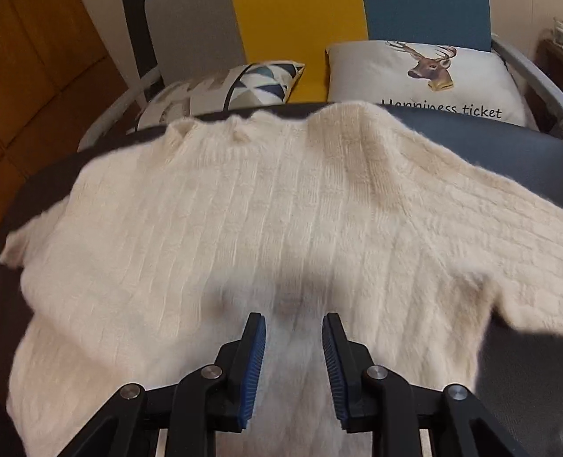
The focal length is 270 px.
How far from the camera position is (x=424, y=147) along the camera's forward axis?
0.683ft

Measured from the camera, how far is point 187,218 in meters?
0.221

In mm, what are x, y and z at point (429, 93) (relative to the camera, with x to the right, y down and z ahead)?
(316, -301, 474)

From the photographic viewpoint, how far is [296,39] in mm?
692

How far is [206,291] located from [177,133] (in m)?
0.224

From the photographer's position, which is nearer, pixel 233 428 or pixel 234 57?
pixel 233 428

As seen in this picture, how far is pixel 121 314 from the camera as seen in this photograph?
17.5 cm

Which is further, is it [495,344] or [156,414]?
[495,344]

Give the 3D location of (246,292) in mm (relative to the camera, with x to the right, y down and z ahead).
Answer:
(-23, 41, 169)

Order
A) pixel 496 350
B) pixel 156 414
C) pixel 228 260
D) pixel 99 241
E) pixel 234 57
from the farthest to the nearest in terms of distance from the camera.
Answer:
pixel 234 57 > pixel 99 241 > pixel 228 260 > pixel 496 350 > pixel 156 414

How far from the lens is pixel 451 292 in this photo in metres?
0.135

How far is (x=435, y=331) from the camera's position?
0.124 metres

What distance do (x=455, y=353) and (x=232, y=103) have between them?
0.652 metres

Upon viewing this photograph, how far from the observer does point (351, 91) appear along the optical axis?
0.550 m

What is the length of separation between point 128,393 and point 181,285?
4.88 inches

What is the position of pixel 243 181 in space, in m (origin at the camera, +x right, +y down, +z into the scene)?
(-0.032, -0.040, 0.231)

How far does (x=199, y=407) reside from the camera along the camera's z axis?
60mm

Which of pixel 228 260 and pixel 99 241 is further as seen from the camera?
pixel 99 241

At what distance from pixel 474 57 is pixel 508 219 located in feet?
2.071

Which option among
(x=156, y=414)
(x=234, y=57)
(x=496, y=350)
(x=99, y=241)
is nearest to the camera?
(x=156, y=414)

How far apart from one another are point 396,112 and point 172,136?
274mm

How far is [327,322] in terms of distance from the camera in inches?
4.16

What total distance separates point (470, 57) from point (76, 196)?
863mm
